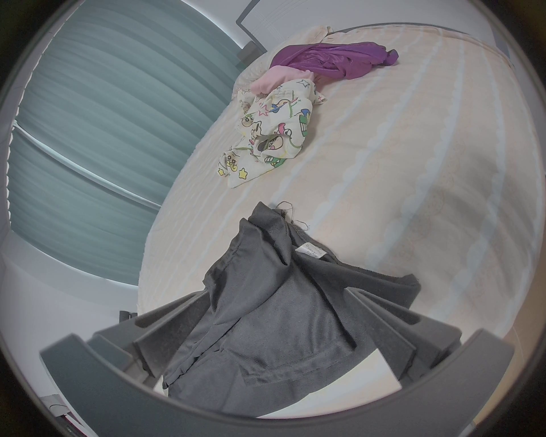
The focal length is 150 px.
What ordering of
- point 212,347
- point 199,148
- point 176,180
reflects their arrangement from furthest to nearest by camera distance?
1. point 176,180
2. point 199,148
3. point 212,347

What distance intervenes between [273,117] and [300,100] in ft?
0.18

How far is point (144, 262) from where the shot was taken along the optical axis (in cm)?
92.6

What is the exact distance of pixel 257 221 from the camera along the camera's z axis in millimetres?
209

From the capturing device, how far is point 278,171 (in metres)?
0.25

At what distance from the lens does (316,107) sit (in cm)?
25.2

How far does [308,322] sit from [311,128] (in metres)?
0.29

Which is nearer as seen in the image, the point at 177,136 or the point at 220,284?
the point at 220,284

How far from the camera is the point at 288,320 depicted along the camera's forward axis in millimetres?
133

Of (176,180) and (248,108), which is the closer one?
(248,108)

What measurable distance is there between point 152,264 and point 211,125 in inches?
51.60

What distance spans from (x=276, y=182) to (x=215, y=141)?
572mm

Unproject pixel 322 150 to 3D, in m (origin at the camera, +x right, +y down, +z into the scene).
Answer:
(0.074, -0.101, 0.203)

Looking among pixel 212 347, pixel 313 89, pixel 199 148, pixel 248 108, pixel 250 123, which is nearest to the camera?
pixel 212 347

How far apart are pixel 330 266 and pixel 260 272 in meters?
0.09

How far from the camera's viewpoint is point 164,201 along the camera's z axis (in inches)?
42.75

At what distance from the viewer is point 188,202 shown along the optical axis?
52.7 centimetres

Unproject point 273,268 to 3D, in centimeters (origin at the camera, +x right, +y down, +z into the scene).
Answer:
(0.1, 5.6, 16.1)

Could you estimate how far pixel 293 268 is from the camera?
0.15 meters

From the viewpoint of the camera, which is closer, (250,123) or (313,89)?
(313,89)

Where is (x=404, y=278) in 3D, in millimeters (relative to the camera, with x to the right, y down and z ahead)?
(107, 49, 90)

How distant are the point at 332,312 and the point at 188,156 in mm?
1652

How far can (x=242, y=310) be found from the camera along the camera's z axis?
0.17 metres
